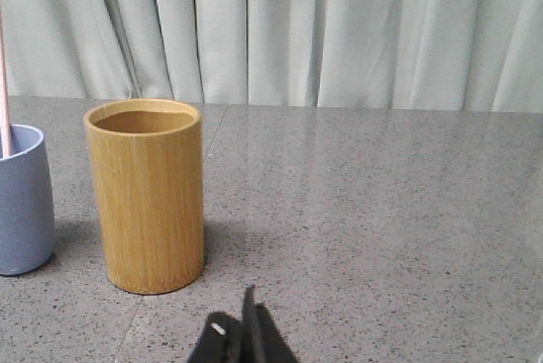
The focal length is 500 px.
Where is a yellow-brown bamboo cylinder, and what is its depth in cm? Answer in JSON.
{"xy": [144, 142], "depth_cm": 32.1}
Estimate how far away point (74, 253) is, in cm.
43.3
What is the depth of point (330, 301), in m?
0.374
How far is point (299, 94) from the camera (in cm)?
77.7
